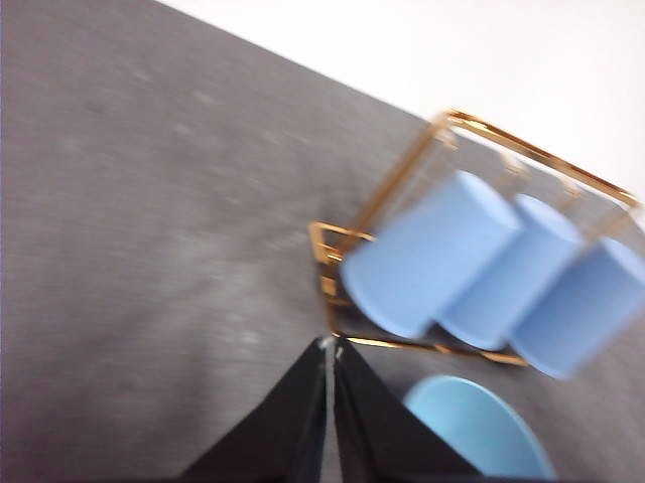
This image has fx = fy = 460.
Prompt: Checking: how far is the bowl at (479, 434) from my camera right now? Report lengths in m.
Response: Approx. 0.325 metres.

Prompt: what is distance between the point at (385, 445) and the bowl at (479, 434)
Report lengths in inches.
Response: Approx. 11.3 inches.

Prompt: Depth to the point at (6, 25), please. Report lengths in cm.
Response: Approx. 41.7 centimetres.

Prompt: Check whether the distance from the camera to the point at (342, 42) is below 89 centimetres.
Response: Yes.

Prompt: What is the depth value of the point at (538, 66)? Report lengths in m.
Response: Approx. 0.754 metres.

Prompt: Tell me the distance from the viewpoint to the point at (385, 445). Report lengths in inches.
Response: Approx. 2.9 inches.

